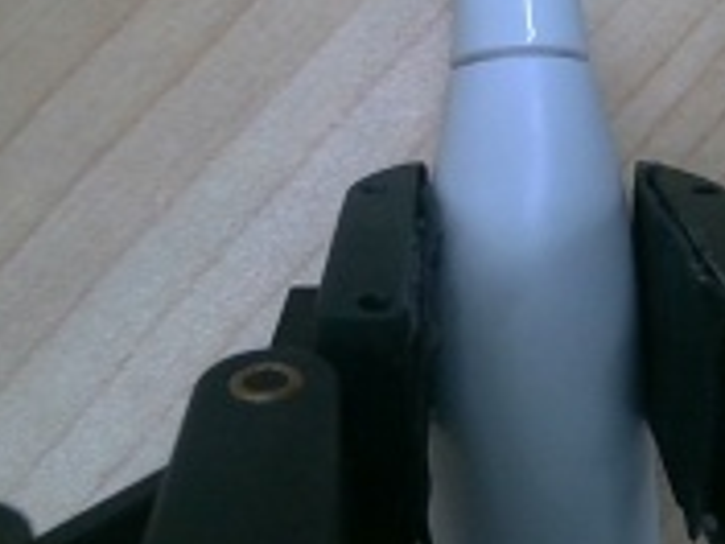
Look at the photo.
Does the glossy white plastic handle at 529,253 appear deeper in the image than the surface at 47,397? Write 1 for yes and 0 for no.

0

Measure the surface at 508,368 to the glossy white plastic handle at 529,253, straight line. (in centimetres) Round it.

1 cm

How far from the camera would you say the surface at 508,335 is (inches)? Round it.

3 in

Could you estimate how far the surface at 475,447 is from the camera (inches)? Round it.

3 in

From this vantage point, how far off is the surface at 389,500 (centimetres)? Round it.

8 cm

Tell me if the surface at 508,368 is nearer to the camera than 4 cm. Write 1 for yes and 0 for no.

0

